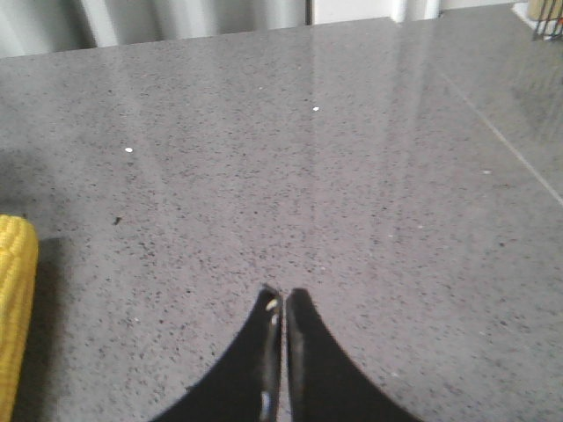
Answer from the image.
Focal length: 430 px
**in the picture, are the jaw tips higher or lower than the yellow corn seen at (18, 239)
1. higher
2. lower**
2

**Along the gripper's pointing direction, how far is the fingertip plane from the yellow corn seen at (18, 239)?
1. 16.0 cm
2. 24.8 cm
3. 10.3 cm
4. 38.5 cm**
1

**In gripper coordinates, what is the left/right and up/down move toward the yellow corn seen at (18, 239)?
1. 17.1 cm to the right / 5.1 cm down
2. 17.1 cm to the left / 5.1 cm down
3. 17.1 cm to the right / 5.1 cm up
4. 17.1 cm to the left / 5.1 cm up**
2

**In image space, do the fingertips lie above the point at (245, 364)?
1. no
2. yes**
2

